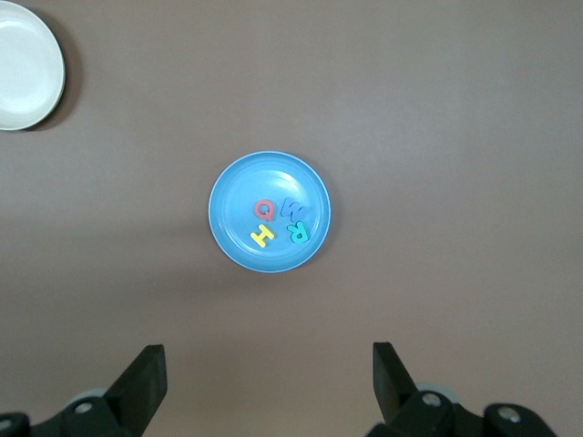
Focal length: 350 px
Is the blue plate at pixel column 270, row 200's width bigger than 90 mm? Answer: yes
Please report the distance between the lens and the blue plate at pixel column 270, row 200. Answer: 22.9 in
